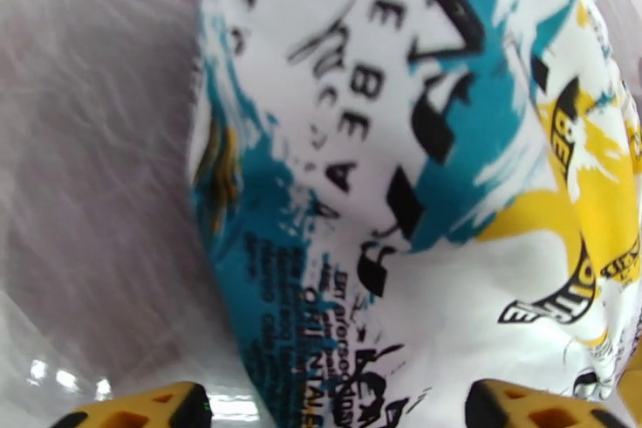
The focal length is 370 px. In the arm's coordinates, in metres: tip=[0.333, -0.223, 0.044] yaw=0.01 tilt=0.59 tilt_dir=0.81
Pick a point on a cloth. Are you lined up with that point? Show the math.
Cloth: at (430, 217)
Going straight down, the gripper lands at: (342, 394)
Gap right in the image ~ 0.014 m
Gap up in the image ~ 0.050 m
Image right, in the arm's axes = (cos(yaw), sin(yaw)) = (cos(0.01), sin(0.01)) = (1.000, 0.010)
Image up, in the arm's axes = (-sin(yaw), cos(yaw)) = (-0.010, 1.000)
Move = gap right * image right + gap up * image up = 0.014 * (1.000, 0.010) + 0.050 * (-0.010, 1.000) = (0.013, 0.050) m
Goal = tip + move = (0.333, -0.223) + (0.013, 0.050) = (0.346, -0.173) m
Distance to move = sqrt(0.013**2 + 0.050**2) = 0.052 m
Lined up (within 0.02 m)? 0.052 >= 0.02, so no
